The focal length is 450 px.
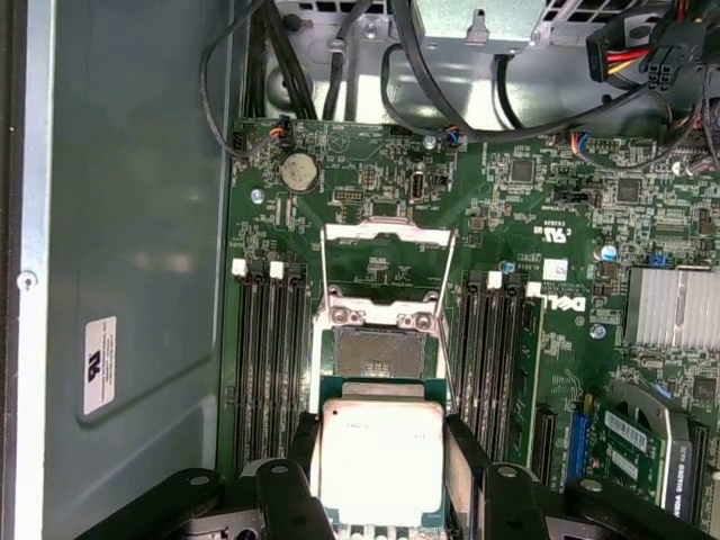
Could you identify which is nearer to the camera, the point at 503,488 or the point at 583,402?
the point at 503,488

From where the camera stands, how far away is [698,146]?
0.239m

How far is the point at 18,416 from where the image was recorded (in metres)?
0.108

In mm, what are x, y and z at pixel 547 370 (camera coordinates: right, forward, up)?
(107, 251, -52)

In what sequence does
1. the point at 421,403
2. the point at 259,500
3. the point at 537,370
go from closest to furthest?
the point at 259,500
the point at 421,403
the point at 537,370

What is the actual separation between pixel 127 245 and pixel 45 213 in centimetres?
5.3

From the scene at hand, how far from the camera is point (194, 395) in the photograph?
23.0 centimetres

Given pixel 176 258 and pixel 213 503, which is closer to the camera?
pixel 213 503

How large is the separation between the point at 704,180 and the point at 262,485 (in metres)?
0.274

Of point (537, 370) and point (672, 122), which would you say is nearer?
point (537, 370)

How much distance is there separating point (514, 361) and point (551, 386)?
2.7cm

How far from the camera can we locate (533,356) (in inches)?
8.73

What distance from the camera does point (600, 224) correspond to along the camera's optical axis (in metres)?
0.245

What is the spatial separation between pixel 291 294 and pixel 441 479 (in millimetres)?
137

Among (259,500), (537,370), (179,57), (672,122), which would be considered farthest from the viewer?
(672,122)

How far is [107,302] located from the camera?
150 millimetres

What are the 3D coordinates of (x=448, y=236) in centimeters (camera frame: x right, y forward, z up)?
(4.1, 20.1, 1.9)

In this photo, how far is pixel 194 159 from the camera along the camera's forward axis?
21.0 centimetres

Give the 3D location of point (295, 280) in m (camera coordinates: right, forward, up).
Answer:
(-0.034, 0.241, -0.001)

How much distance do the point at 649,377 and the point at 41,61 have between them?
29.9 centimetres

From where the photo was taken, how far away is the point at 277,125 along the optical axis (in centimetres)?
23.2

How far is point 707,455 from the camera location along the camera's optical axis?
0.244 metres

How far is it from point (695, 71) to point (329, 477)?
27.8 centimetres
